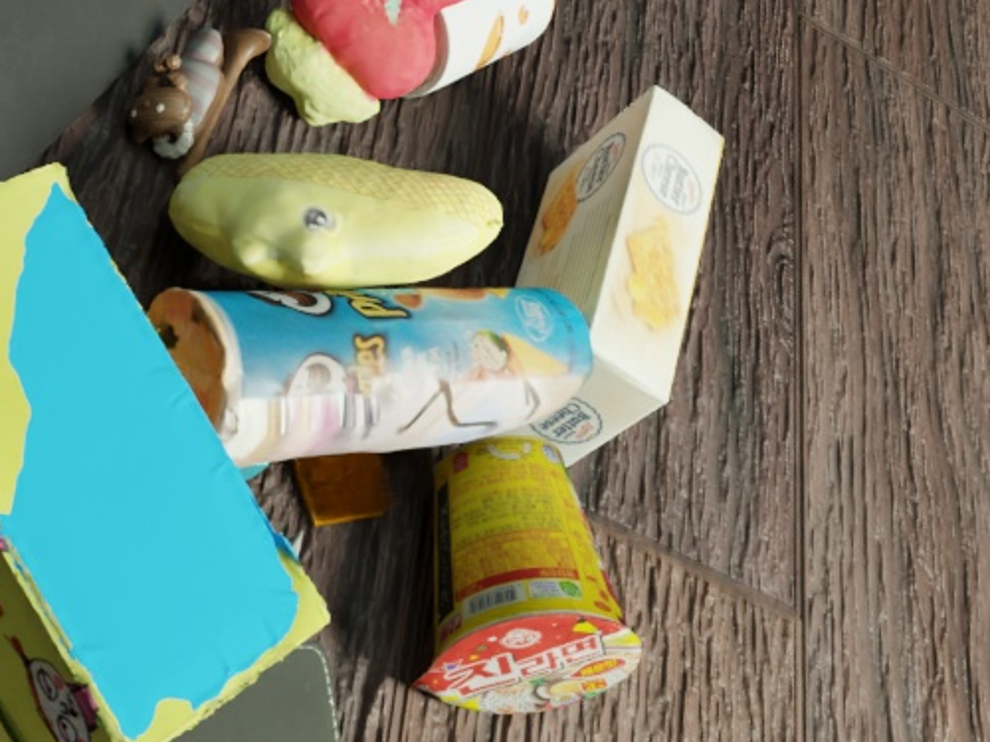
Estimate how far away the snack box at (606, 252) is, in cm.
100.9
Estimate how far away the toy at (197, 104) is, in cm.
96.3
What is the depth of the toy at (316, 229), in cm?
89.6
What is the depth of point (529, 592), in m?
0.838
